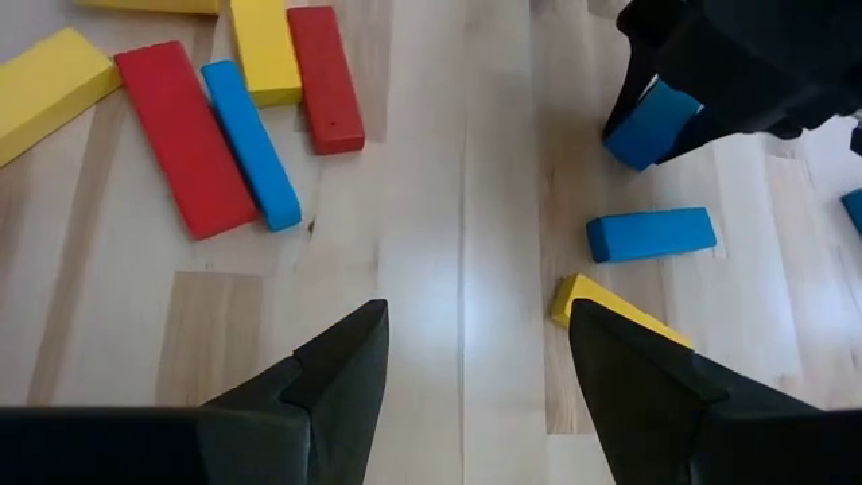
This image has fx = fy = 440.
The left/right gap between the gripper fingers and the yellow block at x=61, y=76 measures 16.9 centimeters left.
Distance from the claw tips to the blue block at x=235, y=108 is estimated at 15.0 centimeters.
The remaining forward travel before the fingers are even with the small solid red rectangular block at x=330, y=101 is 12.7 centimeters.
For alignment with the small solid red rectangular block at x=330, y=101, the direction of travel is left.
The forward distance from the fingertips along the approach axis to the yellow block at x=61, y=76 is 9.9 centimeters.
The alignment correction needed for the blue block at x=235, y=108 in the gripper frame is 9.9 centimeters left and 4.5 centimeters up.
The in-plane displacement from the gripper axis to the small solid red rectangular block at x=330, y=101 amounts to 6.2 centimeters left and 4.6 centimeters up.
